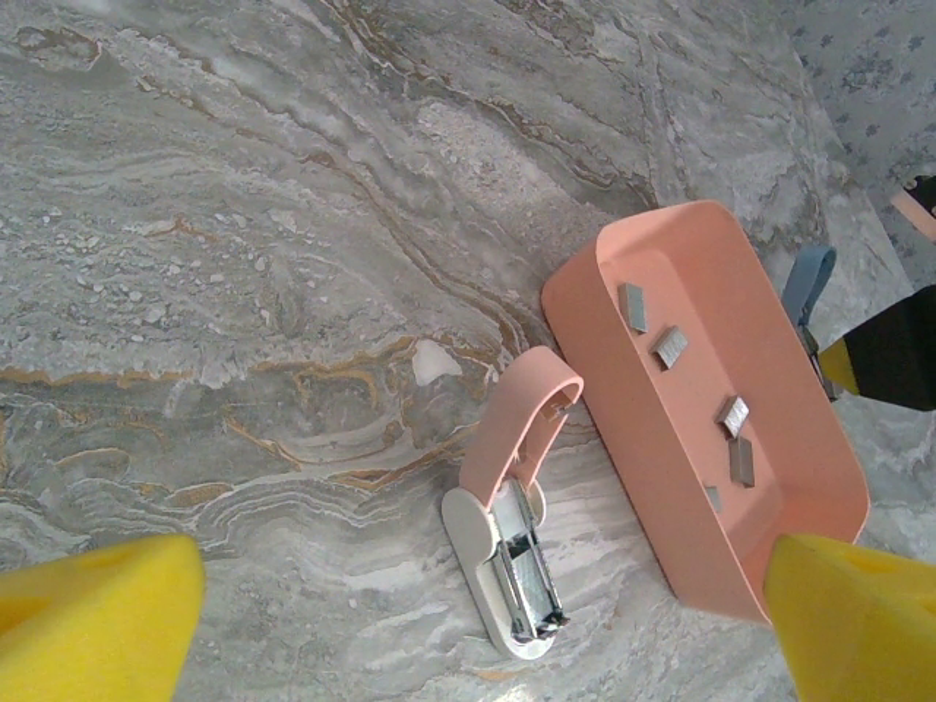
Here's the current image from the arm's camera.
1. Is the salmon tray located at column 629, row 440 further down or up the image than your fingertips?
In the image, the salmon tray located at column 629, row 440 appears further up.
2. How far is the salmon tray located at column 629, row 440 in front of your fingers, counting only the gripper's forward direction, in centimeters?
The salmon tray located at column 629, row 440 lies ahead of the gripper tips, along the gripper axis, by 13.5 cm.
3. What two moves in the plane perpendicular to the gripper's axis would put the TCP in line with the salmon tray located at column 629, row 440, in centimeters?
To center the salmon tray located at column 629, row 440 on the tool axis, the gripper moves 6.2 cm right and 6.7 cm down.
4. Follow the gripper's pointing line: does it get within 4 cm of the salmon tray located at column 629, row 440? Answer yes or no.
no
